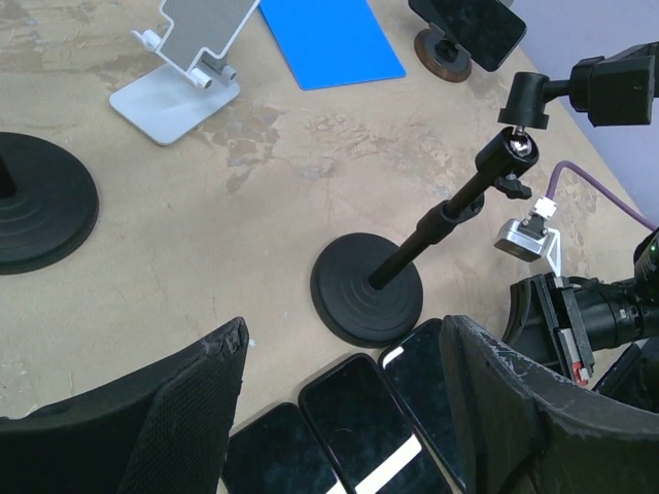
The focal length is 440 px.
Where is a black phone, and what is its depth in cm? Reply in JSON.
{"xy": [358, 422], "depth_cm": 36.2}
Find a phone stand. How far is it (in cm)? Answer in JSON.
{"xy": [213, 25], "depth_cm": 36.1}
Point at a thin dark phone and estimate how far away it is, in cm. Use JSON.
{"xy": [410, 360], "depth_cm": 40.5}
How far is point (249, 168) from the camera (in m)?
0.426
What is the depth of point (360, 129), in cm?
50.8
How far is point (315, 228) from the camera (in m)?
0.430
